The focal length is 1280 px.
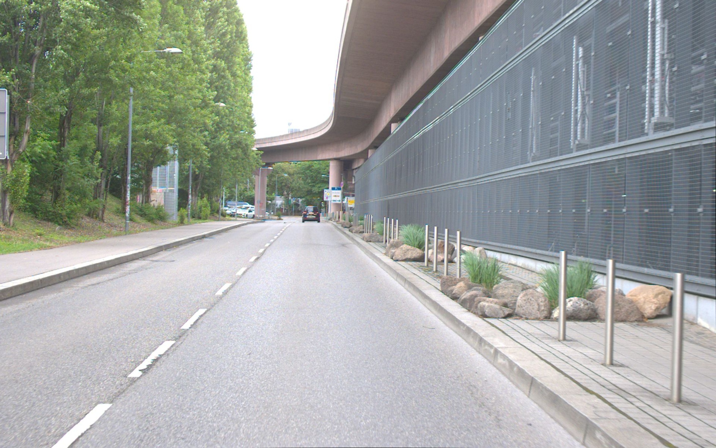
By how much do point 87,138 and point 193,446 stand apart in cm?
4730

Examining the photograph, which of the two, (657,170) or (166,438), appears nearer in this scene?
(166,438)

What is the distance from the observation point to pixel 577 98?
23.6 m

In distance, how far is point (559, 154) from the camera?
2528 centimetres

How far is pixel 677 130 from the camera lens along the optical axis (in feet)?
54.8

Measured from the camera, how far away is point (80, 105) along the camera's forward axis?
51752 millimetres

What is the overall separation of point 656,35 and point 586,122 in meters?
4.62

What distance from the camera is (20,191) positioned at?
139ft

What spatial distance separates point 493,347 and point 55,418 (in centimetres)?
506

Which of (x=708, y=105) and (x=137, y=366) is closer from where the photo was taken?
(x=137, y=366)

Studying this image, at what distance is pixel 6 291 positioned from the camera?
2010 centimetres

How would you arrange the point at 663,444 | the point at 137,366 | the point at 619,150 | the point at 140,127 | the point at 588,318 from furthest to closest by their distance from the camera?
the point at 140,127 > the point at 619,150 > the point at 588,318 > the point at 137,366 > the point at 663,444

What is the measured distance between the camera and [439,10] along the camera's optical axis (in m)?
56.2

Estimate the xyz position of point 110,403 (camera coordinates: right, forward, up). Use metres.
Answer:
(-1.91, 9.95, -1.42)

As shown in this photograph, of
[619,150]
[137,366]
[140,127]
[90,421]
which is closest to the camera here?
[90,421]

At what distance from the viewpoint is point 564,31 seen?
24.9 m

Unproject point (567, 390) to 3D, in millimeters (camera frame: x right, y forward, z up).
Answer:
(1616, 9724, -1294)

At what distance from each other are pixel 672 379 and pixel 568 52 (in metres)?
14.8

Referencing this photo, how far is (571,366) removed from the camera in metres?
11.1

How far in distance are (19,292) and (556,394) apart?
1286 cm

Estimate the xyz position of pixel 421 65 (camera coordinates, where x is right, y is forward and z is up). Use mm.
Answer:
(3851, 74019, 8876)

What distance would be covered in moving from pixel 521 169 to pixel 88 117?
27.0 metres

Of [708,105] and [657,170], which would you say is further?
[657,170]
